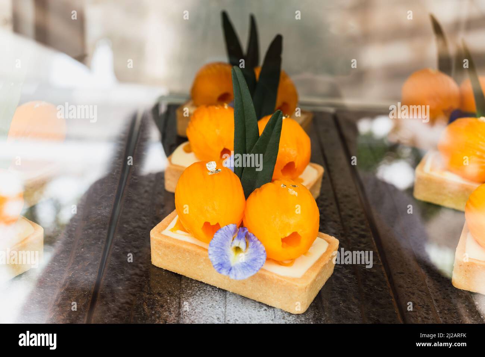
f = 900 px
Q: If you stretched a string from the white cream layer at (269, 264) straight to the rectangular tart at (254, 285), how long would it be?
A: 0.5 inches.
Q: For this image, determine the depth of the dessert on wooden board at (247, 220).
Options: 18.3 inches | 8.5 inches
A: 18.3 inches
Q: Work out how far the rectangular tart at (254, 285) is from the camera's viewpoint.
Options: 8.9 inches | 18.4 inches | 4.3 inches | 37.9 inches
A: 18.4 inches
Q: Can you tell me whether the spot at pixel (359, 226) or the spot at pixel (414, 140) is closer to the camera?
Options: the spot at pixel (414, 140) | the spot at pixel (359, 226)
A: the spot at pixel (359, 226)
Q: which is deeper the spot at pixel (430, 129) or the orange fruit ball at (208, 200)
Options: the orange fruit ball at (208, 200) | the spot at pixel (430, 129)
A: the spot at pixel (430, 129)
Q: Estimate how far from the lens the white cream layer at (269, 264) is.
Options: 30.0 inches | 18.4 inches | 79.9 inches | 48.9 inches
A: 18.4 inches
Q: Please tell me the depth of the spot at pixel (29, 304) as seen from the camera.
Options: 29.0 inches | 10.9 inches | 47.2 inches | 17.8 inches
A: 17.8 inches
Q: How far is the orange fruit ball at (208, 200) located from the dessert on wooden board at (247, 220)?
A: 0.9 inches.
